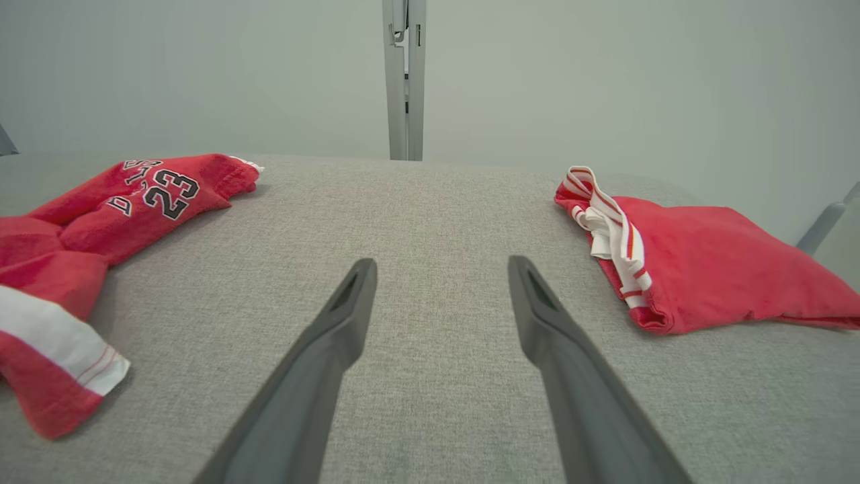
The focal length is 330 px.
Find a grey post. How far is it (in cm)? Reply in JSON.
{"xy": [406, 81], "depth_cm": 65.9}
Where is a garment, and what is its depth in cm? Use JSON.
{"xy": [101, 214], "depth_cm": 22.3}
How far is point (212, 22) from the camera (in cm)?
61.0
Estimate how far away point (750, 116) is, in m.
0.618
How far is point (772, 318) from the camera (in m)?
0.229
